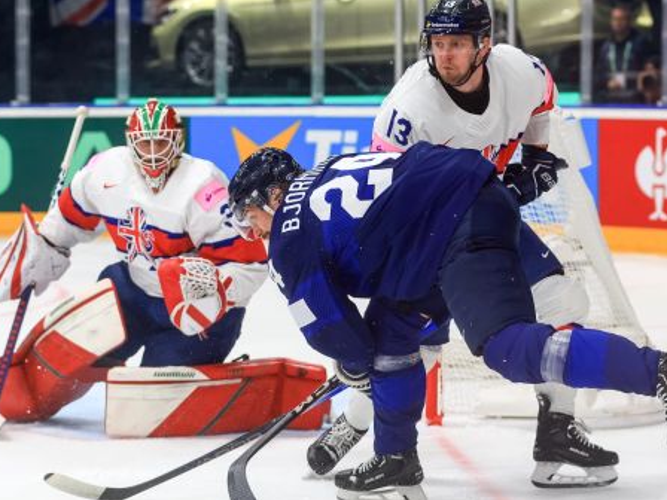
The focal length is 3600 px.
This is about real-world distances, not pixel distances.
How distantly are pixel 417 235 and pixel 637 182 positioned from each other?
33.8 ft

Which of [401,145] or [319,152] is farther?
[319,152]

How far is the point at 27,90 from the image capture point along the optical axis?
19618 millimetres

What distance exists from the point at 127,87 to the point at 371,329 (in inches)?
490

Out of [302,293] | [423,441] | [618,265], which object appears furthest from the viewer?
[618,265]

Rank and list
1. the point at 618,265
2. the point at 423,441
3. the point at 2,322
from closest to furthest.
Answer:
the point at 423,441, the point at 2,322, the point at 618,265

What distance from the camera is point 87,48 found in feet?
66.1

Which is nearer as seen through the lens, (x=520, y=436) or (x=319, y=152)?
(x=520, y=436)

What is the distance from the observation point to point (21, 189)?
63.2ft

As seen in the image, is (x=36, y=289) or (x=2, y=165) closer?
(x=36, y=289)

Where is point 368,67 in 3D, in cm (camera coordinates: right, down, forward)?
(19, -98, 1939)

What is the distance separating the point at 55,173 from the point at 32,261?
376 inches

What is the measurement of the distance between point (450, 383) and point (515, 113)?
1.37m

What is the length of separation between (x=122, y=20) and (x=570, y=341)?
1328 centimetres

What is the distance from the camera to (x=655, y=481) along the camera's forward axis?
8.09 metres

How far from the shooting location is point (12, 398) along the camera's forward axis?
31.2 ft

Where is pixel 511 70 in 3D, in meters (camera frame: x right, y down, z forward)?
(0.42, -0.42, 8.49)

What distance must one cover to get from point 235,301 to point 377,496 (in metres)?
1.49

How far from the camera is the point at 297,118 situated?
62.2 ft

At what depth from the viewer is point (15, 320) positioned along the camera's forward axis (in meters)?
9.61

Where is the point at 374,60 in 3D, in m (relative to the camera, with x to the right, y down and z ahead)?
(0.22, -1.02, 19.36)

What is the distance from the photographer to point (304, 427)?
9.25 m

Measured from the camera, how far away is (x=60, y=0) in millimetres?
20274
